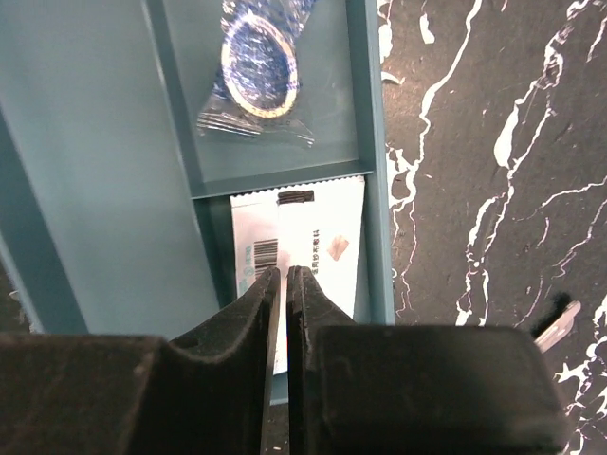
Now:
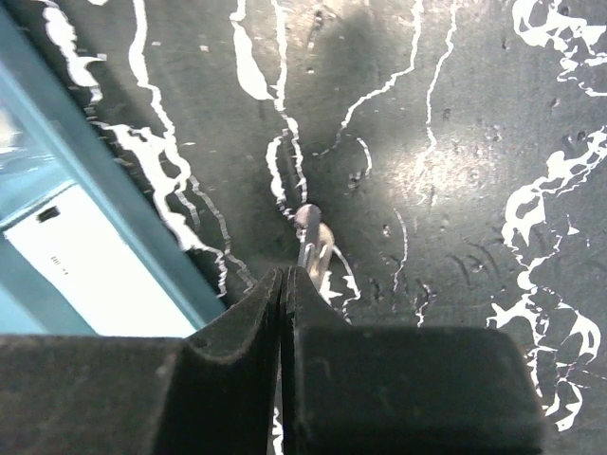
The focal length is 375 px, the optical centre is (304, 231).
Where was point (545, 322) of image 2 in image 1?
[588, 384]
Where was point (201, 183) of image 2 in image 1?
[418, 210]
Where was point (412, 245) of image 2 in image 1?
[537, 306]
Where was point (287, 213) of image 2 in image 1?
[468, 256]
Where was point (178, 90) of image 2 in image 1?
[446, 132]
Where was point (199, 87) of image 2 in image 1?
[463, 137]
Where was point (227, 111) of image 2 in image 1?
[472, 163]
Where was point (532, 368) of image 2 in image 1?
on the gripper
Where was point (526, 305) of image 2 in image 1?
[583, 369]
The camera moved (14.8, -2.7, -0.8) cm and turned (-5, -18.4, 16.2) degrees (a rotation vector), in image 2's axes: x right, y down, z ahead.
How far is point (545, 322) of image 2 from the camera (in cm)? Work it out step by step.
Same point in image 1: (588, 384)
Lens distortion: small
Corrected for the turn = (588, 384) rotated by (5, 18.4, -16.2) degrees = (882, 265)
Disparity in x = 882 - 545 = 337 px
Pixels from centre = 882 - 304 = 578 px
Depth = (focal length × move right - pixels from centre × move ahead) / disparity = (375 × 14.8 - 578 × (-0.8)) / 337 = (5550 - (-462.4)) / 337 = 6012.4 / 337 = 17.8 cm
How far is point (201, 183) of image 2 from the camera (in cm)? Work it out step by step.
Same point in image 1: (418, 210)
Lens distortion: small
Corrected for the turn = (418, 210) rotated by (5, 18.4, -16.2) degrees = (552, 115)
Disparity in x = 552 - 201 = 351 px
Pixels from centre = 552 - 304 = 248 px
Depth = (focal length × move right - pixels from centre × move ahead) / disparity = (375 × 14.8 - 248 × (-0.8)) / 351 = (5550 - (-198.4)) / 351 = 5748.4 / 351 = 16.4 cm
